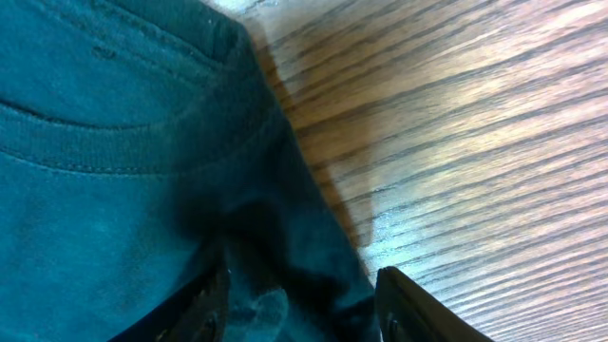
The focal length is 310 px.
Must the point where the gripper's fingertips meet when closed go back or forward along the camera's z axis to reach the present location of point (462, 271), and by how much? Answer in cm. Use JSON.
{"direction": "forward", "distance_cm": 1.8}

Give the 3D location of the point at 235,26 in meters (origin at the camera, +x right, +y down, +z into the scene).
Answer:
(-0.017, -0.037, 0.079)

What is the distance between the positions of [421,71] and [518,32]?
0.027 metres

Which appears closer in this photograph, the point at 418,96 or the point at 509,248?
the point at 418,96

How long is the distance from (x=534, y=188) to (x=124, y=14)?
5.13 inches

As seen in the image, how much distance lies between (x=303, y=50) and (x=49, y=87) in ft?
0.222

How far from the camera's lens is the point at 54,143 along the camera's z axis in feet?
0.283

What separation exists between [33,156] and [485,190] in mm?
137

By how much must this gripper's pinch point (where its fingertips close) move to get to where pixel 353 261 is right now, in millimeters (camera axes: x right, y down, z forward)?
(18, -3, 11)

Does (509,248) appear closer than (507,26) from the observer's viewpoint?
No

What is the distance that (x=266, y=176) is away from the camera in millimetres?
91

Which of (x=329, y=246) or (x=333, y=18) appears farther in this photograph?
(x=329, y=246)

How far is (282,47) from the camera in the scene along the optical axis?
8.2cm

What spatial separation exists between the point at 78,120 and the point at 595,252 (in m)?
0.175

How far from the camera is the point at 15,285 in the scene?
10.7 centimetres

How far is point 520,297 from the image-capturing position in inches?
4.65

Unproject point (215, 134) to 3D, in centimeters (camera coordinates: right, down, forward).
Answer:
(-2.4, -1.0, 8.5)

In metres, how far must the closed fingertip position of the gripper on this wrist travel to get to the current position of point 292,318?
0.021

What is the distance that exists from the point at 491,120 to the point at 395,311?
0.061 metres

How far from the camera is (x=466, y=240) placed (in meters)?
0.107

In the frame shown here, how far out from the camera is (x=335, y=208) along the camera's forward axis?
102 mm

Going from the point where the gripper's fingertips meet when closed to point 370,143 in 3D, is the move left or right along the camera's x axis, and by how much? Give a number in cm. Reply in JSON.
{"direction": "right", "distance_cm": 2.1}

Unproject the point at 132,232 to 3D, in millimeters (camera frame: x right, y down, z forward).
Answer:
(-54, 20, 98)

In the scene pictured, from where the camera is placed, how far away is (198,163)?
0.089 meters

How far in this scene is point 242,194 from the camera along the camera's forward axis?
0.093 metres
